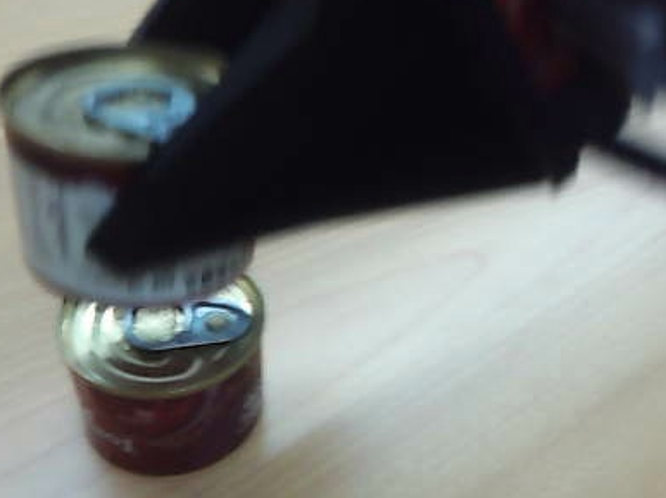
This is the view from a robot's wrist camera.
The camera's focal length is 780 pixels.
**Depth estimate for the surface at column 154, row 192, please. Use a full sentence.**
The distance between the lens and the surface at column 154, row 192 is 143mm.

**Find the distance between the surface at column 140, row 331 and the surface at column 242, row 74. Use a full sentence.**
Measured in 3D, the distance from the surface at column 140, row 331 to the surface at column 242, row 74 is 92mm.

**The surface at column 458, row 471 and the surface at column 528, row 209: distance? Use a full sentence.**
The direct distance between the surface at column 458, row 471 and the surface at column 528, row 209 works out to 133mm.

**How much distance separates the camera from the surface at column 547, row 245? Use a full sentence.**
The camera sees the surface at column 547, row 245 at a depth of 300mm.

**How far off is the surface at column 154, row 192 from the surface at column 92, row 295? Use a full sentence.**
The surface at column 92, row 295 and the surface at column 154, row 192 sit about 32mm from each other.

